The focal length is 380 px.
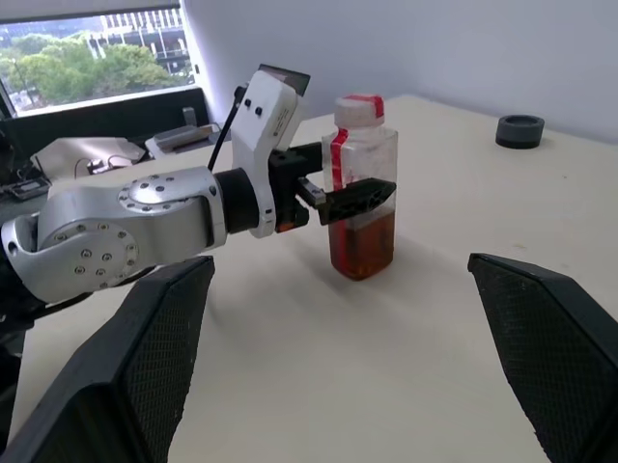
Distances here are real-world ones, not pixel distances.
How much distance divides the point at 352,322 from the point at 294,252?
122mm

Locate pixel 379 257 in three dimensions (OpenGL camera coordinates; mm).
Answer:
(73, -22, -361)

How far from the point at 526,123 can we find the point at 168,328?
677 millimetres

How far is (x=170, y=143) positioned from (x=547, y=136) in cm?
93.3

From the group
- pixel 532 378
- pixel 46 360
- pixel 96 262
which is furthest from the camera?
pixel 46 360

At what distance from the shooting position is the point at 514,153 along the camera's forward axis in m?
0.572

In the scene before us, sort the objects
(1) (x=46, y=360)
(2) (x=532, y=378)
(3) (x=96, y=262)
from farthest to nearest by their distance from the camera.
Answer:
(1) (x=46, y=360) → (3) (x=96, y=262) → (2) (x=532, y=378)

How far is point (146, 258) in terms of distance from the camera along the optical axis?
25.7cm

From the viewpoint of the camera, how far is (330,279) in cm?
37.6

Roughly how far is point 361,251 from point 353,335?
0.075 metres

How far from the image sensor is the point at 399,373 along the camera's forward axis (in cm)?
27.8

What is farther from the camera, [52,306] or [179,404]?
[52,306]

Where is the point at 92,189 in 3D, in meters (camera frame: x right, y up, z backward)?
(-0.142, 0.030, -0.253)

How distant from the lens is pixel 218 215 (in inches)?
10.70

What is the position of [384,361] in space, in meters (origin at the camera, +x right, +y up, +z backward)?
(0.062, -0.097, -0.288)

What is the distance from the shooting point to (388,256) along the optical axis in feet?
1.210

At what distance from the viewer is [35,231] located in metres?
0.242

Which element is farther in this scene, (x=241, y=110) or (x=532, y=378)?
(x=241, y=110)

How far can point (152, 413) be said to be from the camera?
0.065 m

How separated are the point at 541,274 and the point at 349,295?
0.279m

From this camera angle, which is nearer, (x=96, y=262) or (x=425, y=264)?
(x=96, y=262)

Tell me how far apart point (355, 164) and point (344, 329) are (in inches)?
5.38

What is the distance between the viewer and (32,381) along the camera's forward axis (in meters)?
0.318
